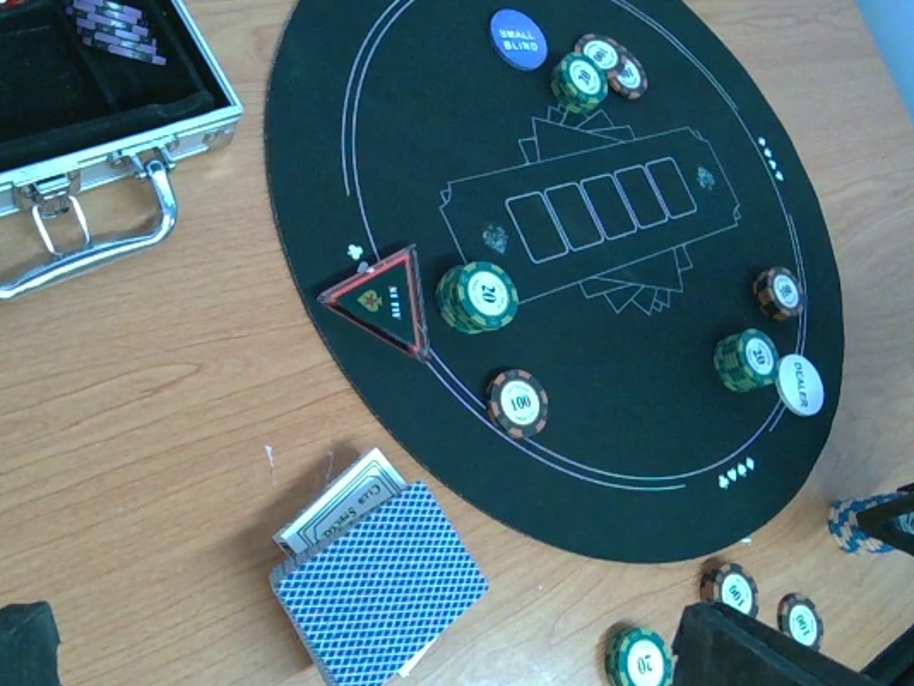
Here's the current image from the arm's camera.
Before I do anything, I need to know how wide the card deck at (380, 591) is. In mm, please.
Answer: Approximately 88 mm.
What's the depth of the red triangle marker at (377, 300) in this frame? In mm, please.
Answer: It's roughly 367 mm from the lens.
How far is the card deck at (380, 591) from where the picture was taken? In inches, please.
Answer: About 11.6 in from the camera.
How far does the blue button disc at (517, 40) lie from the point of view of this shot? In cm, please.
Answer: I'd estimate 46.5 cm.
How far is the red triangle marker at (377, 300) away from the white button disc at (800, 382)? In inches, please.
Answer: Around 13.6 in.
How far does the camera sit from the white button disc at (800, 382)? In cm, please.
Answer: The depth is 49.4 cm.
